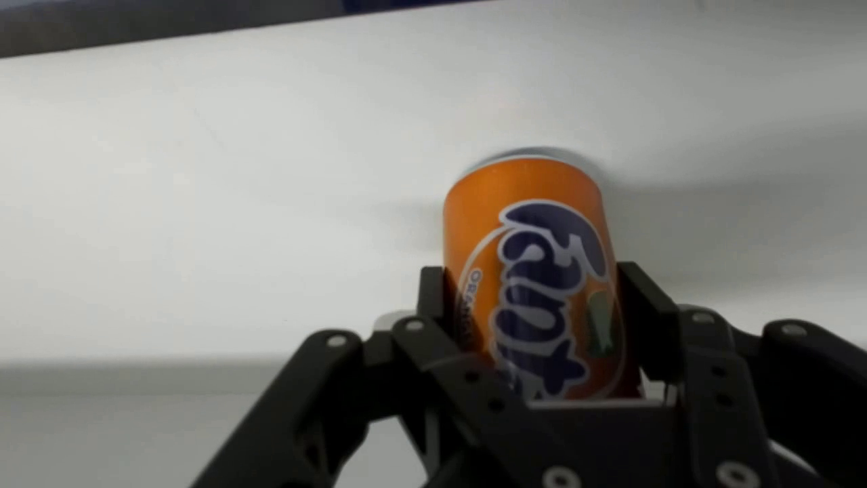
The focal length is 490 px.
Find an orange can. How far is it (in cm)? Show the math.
Location: (521, 183)
Endpoints: (454, 297), (616, 267)
Span in the image = √((616 − 454)² + (297 − 267)²) = 165 px
True span ≈ 4.9 cm
Distance from the camera = focal length × true span ÷ span in the image = 490 × 4.9 ÷ 165 = 14.6 cm
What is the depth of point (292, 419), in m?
0.09
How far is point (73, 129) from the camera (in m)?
0.17
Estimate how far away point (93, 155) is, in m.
0.18
